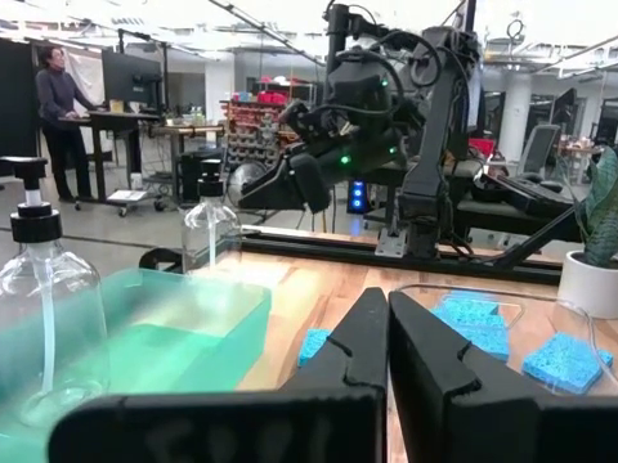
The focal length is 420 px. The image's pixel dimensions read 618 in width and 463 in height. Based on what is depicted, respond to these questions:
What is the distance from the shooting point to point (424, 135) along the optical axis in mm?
666

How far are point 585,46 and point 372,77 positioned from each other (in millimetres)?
4223

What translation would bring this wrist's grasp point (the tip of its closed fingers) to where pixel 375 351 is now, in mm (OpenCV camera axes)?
(-10, 1, -37)

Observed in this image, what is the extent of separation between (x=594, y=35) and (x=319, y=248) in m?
4.170

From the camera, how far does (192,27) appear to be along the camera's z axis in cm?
430.1

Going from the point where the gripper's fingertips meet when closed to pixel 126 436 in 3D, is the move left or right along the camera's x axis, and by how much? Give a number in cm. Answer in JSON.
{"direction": "left", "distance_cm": 3.8}

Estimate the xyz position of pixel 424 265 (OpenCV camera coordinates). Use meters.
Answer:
(0.203, 0.060, 0.716)

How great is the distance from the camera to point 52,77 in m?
3.602

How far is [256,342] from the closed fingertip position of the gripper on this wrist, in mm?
357

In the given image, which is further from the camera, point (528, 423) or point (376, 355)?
point (376, 355)

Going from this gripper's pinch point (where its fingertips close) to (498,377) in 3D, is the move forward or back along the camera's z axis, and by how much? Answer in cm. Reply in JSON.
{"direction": "back", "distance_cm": 4.8}

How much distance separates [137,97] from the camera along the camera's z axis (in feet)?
12.336

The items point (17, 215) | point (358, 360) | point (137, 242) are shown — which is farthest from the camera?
point (137, 242)

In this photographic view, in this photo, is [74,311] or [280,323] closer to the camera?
[74,311]

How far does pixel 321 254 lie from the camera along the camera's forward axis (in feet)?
2.497

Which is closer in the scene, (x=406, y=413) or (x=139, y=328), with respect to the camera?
(x=406, y=413)

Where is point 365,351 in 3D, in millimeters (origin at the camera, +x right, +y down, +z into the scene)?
(10, 21, 71)

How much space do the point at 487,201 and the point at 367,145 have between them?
43.7 centimetres

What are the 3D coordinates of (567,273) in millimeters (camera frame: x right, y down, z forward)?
(391, 63, 591)

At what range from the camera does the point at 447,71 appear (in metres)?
0.648

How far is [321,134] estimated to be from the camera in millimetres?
477

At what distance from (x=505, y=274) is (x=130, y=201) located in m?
3.340

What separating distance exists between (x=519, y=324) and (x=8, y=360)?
0.559 metres

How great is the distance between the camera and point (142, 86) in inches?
149.34

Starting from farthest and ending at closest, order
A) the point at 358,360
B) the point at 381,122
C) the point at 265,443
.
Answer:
the point at 381,122 → the point at 358,360 → the point at 265,443

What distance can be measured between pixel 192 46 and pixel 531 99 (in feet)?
11.157

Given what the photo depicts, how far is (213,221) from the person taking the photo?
20.48 inches
